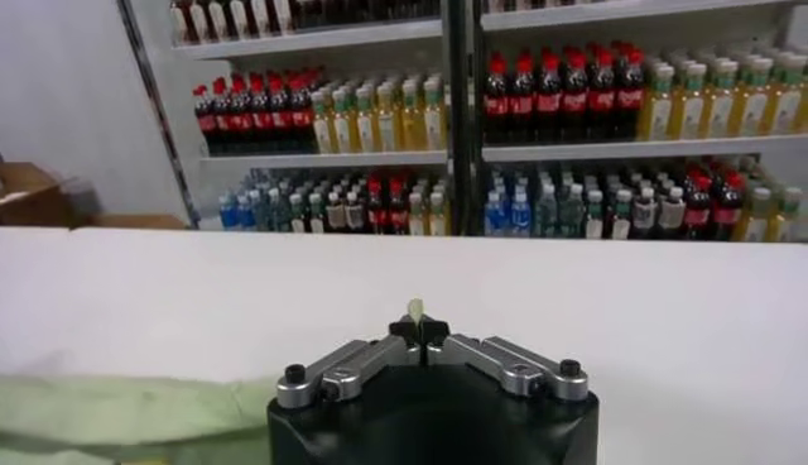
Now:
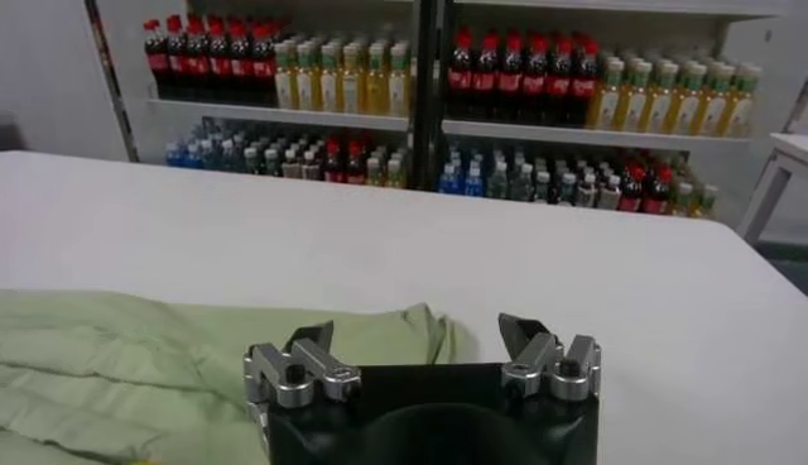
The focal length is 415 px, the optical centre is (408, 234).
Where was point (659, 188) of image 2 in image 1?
[730, 196]
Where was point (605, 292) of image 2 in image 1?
[686, 346]
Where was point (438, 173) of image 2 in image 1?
[483, 202]
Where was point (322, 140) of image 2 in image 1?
[364, 179]
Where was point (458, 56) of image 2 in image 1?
[493, 82]
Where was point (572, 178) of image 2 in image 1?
[627, 195]
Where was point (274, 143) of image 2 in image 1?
[318, 187]
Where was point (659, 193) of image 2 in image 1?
[731, 202]
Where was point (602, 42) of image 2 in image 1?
[647, 48]
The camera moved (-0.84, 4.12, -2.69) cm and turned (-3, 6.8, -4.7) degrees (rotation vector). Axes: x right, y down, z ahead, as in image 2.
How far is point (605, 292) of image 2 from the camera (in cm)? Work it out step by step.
Same point in image 1: (686, 346)
Lens distortion: small
Without the rotation = (686, 346) rotated by (3, -6.8, 4.7) degrees = (608, 335)
Shift in y = 335 - 292 = 43 px
Pixels from centre = 335 - 234 = 101 px
Depth = (focal length * move down - pixels from centre * move ahead) / shift = (415 * 4.12 - 101 * (-2.69)) / 43 = (1709.8 - (-271.69)) / 43 = 1981.49 / 43 = 46.1 cm
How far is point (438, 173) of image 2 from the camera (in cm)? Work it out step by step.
Same point in image 1: (483, 202)
Lens distortion: small
Without the rotation = (483, 202) rotated by (3, -6.8, 4.7) degrees = (436, 185)
Shift in y = 185 - 173 = 12 px
Pixels from centre = 185 - 234 = -49 px
Depth = (focal length * move down - pixels from centre * move ahead) / shift = (415 * 4.12 - (-49) * (-2.69)) / 12 = (1709.8 - 131.81) / 12 = 1577.99 / 12 = 131.5 cm
